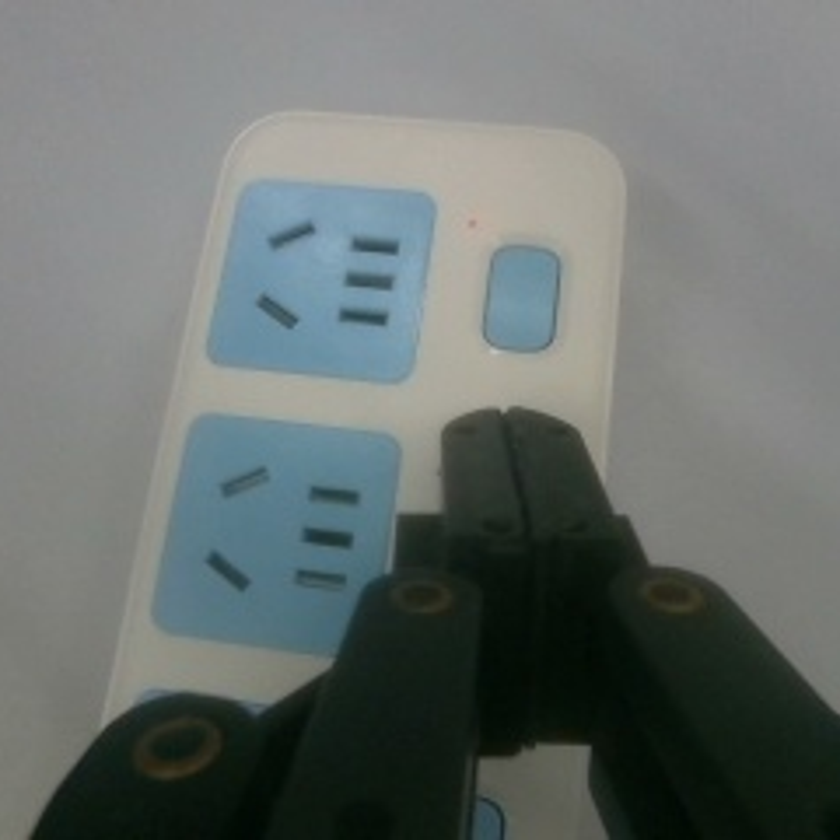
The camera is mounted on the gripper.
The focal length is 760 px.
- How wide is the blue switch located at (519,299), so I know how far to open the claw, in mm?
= 11
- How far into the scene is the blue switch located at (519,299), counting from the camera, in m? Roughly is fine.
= 0.12
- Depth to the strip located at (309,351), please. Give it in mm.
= 123
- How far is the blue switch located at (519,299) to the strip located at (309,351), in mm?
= 35
